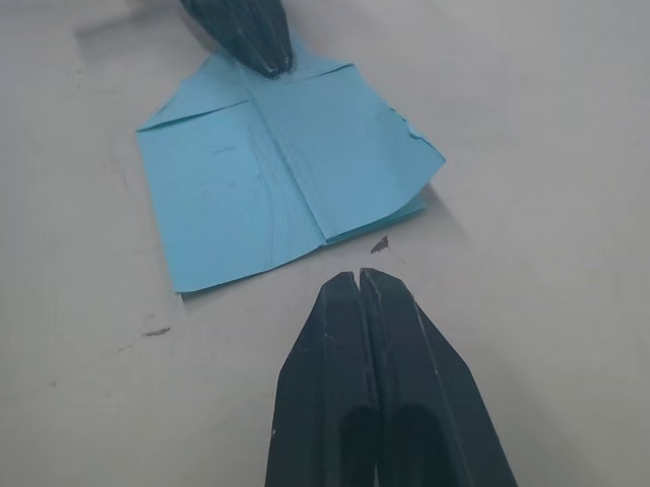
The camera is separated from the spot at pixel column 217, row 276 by 114mm.
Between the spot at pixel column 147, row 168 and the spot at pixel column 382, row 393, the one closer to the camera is the spot at pixel column 382, row 393.
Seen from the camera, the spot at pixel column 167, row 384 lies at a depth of 101mm.
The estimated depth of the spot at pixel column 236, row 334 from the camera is 107mm.
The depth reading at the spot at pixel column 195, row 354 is 105mm.
